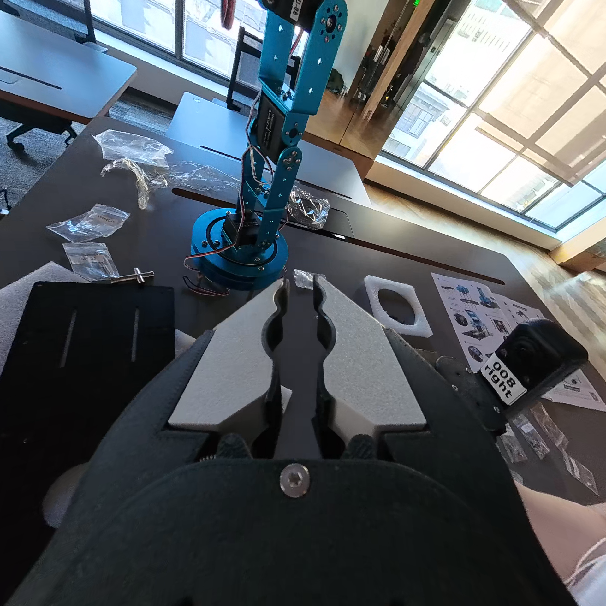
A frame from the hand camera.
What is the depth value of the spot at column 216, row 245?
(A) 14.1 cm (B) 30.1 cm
(B) 30.1 cm
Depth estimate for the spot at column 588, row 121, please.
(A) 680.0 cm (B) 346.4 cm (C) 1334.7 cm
(B) 346.4 cm
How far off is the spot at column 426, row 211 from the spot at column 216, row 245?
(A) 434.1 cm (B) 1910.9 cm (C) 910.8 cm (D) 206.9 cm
(A) 434.1 cm
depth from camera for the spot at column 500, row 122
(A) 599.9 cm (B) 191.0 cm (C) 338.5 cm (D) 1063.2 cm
(C) 338.5 cm
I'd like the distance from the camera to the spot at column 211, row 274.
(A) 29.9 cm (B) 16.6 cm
(A) 29.9 cm
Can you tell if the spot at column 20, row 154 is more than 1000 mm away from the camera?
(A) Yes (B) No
(A) Yes
